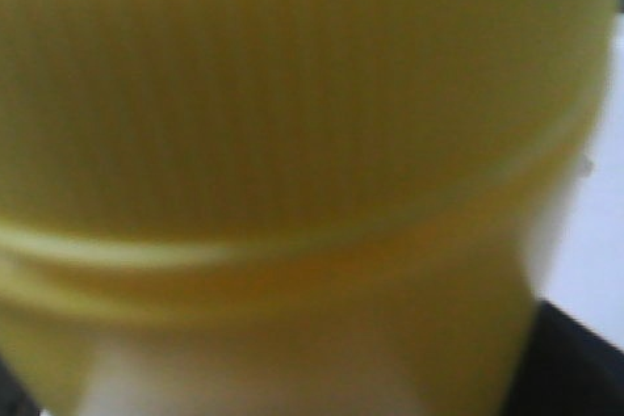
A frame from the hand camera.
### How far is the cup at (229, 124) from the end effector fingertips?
The Euclidean distance from the gripper fingertips to the cup at (229, 124) is 4 cm.

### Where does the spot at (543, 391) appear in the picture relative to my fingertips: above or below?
The spot at (543, 391) appears below the fingertips in the picture.

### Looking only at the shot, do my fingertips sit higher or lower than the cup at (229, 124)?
The fingertips are lower in the shot.

